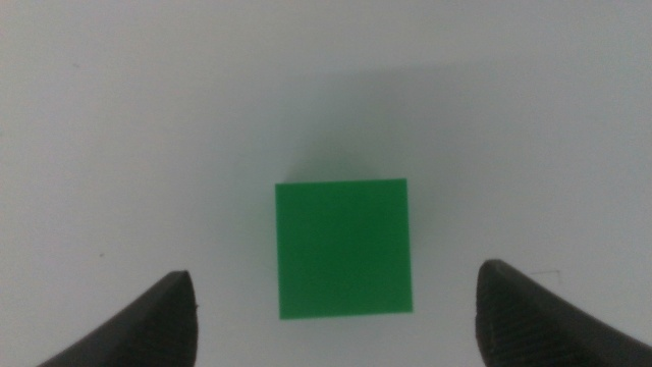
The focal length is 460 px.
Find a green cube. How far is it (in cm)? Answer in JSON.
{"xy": [342, 233], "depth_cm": 17.0}
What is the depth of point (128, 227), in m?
0.214
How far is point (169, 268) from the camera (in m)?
0.214
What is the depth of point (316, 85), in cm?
22.4
